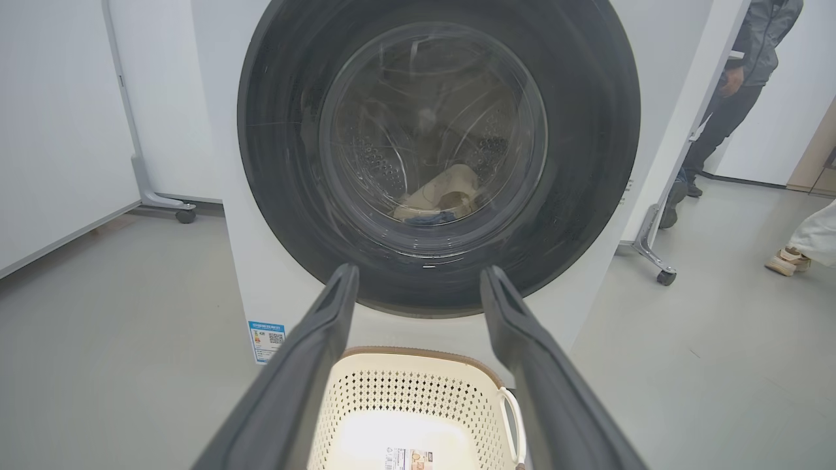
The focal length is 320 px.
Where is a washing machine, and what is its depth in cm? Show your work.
Pixel: (425, 121)
Opposite edges: (224, 191), (624, 191)
Span in the image = 624 − 224 = 400 px
True span ≈ 53.5 cm
Depth = focal length × true span ÷ span in the image = 320 × 53.5 ÷ 400 = 42.8 cm
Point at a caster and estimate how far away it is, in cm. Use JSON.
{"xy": [666, 278], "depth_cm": 109.7}
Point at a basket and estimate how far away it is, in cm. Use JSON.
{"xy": [413, 416], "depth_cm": 57.0}
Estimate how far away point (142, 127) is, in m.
1.019
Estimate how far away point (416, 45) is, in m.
0.382
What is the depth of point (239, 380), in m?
0.616
